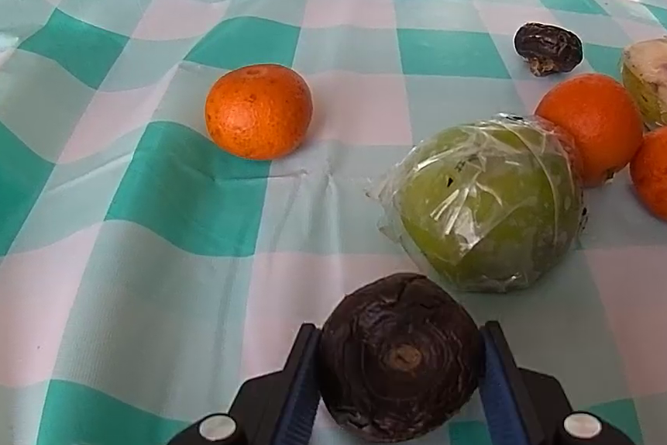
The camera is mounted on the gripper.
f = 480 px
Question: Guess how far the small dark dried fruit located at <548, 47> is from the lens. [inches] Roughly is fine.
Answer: 9 in

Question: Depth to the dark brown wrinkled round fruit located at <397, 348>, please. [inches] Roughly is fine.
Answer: 4 in

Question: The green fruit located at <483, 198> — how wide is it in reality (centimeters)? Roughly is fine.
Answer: 6 cm

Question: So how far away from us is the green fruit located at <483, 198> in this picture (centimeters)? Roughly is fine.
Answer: 13 cm

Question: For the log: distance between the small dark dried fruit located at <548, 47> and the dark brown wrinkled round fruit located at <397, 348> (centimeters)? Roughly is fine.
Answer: 18 cm

